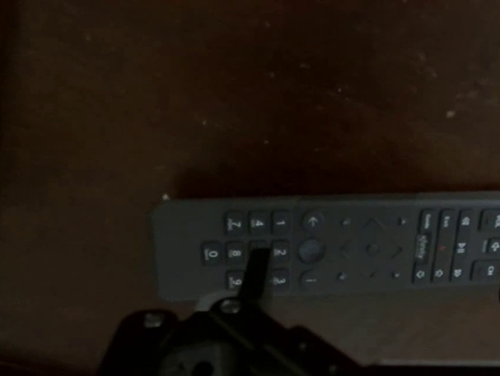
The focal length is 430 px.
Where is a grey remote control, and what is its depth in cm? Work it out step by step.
Position in the image: (348, 234)
Endpoints: (347, 195), (349, 293)
Span in the image = √((349 - 347)² + (293 - 195)²) = 98 px
Physical span ≈ 4.4 cm
Depth = focal length × physical span / span in the image = 430 × 4.4 / 98 = 19.3 cm
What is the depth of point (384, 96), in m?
0.19
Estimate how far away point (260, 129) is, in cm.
18.8
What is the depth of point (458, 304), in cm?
22.6
